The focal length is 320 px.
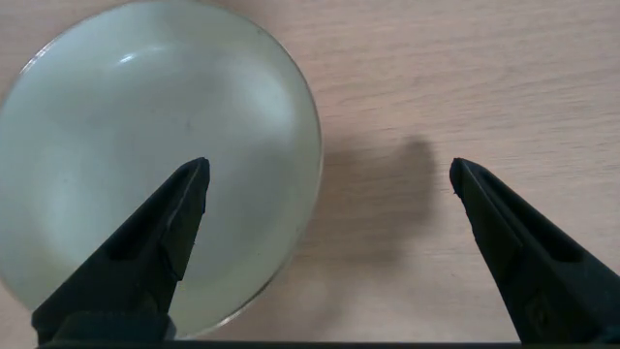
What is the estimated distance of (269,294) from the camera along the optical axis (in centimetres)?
15.7

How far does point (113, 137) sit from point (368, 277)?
16.0 cm

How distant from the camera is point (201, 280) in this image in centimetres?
16.0

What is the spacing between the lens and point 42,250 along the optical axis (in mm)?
162

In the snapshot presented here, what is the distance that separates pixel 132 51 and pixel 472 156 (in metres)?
0.19

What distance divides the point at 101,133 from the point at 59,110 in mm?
23

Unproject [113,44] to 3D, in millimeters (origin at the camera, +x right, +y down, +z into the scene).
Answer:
(-107, -72, 174)

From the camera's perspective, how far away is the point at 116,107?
18.2 centimetres

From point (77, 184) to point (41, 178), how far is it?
17 mm

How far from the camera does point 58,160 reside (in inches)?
6.86

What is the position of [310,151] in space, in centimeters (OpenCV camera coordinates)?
(0.1, -1.2, 16.6)

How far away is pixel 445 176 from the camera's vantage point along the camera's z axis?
0.16m

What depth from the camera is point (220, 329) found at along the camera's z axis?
0.15 meters

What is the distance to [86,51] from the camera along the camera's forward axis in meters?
0.17
